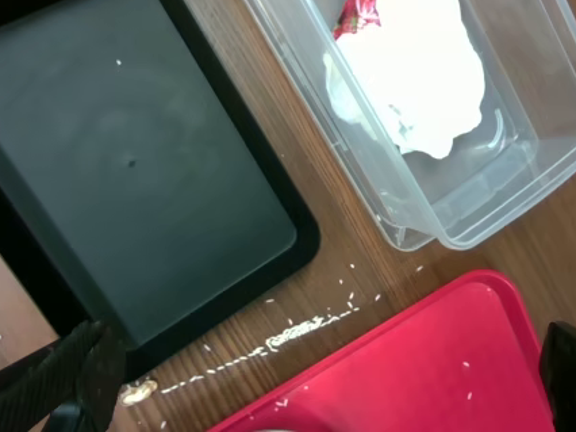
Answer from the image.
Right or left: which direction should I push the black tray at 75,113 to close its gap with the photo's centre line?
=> right
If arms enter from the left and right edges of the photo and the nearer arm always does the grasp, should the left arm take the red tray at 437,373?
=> no
